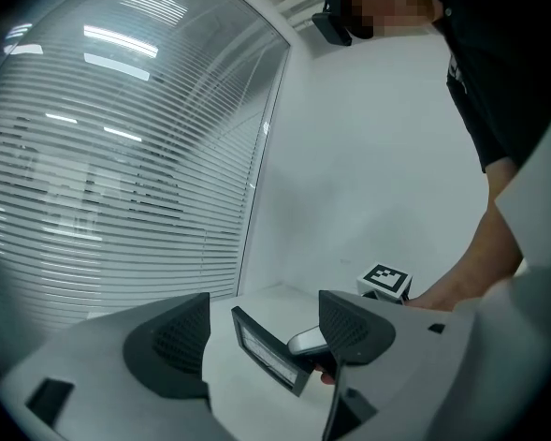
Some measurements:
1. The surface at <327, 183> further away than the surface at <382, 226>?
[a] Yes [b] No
a
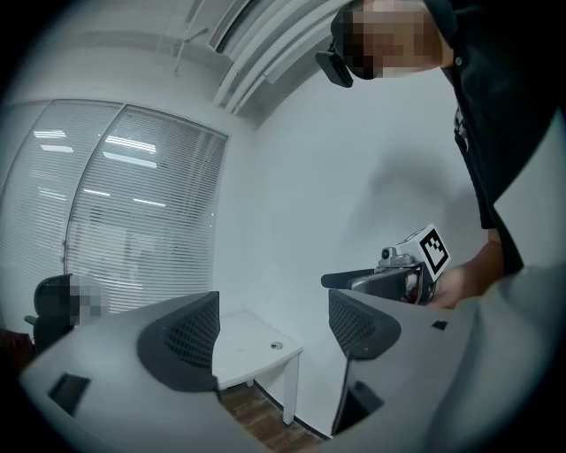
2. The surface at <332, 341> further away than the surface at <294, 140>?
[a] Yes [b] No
b
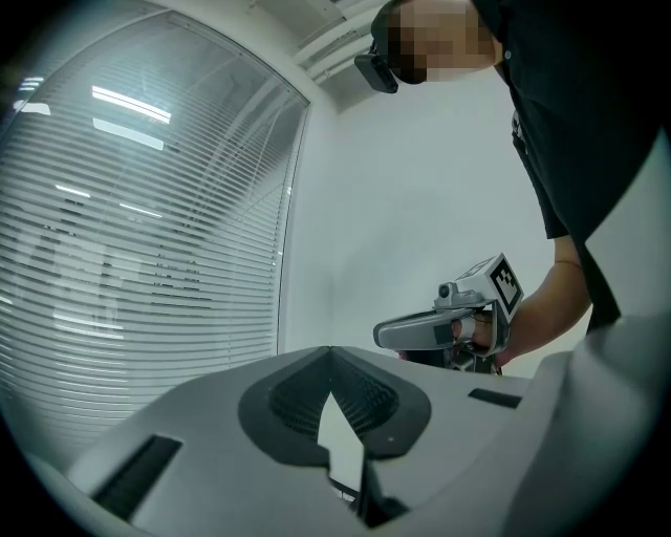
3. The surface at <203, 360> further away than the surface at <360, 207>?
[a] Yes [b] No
b
